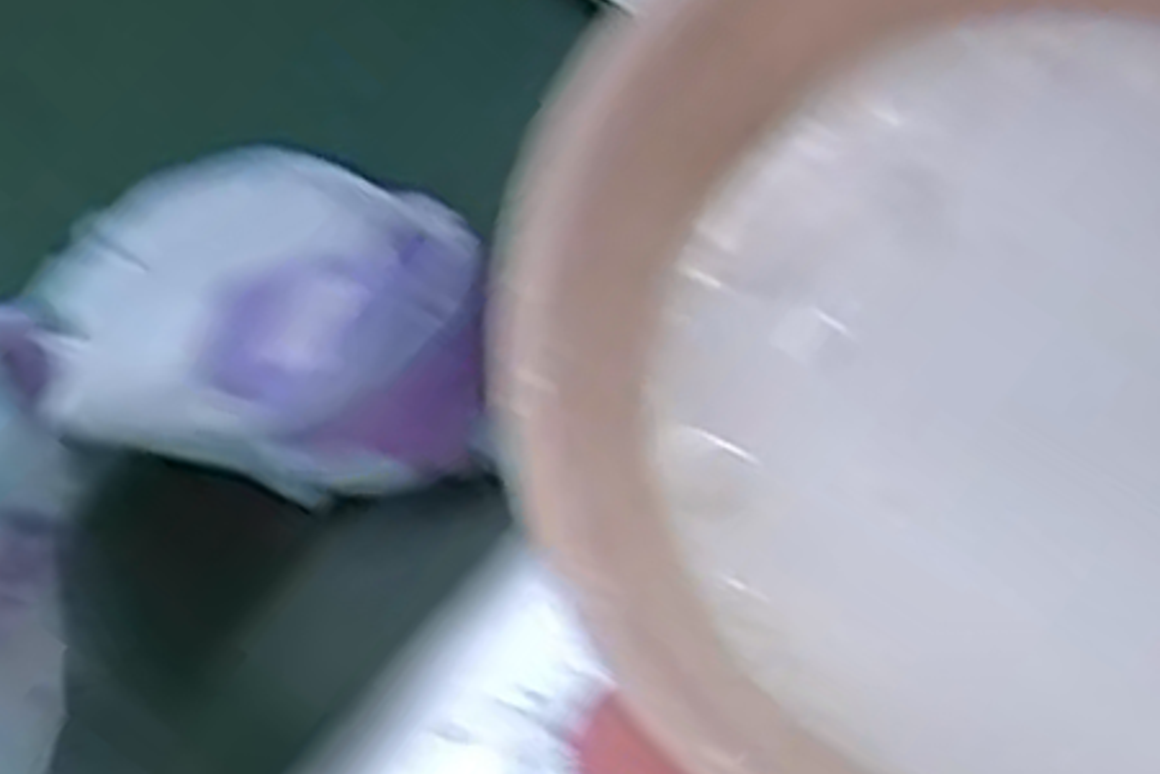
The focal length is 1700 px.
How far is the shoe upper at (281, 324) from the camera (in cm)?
58.4
